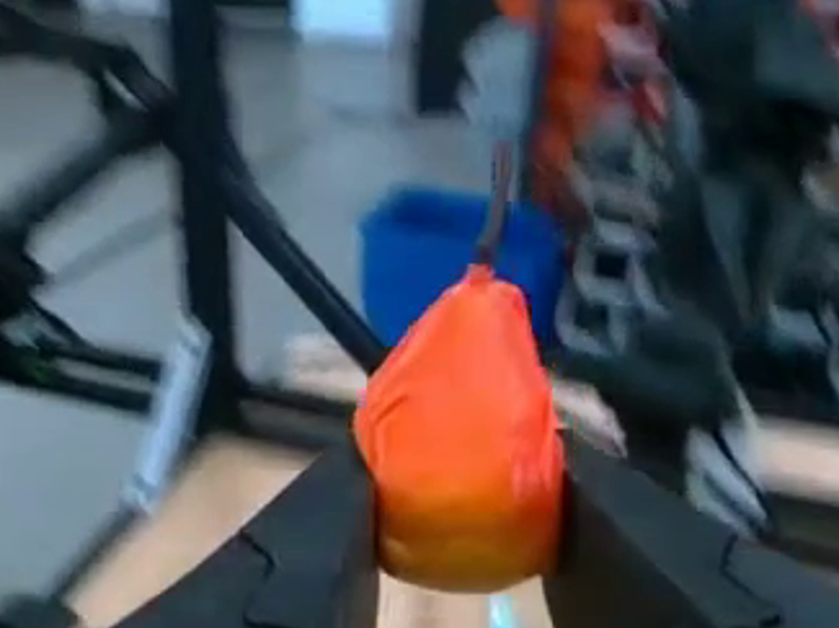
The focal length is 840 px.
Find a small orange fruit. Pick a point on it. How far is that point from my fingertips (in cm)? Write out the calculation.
Where the fingertips would meet: pixel (451, 460), depth ≈ 10.9 cm
Small orange fruit: pixel (463, 438), depth ≈ 9.3 cm
Forward = object depth - fingertip depth = 9.3 - 10.9 = -1.6 cm
Right of the fingertips ≈ 0.0 cm
Down from the fingertips ≈ -0.5 cm
Distance = √(forward² + right² + down²) = √((-1.6)² + 0.0² + (-0.5)²) = 1.7 cm
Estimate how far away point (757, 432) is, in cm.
71.8
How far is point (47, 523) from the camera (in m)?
1.83
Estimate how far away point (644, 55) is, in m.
2.23
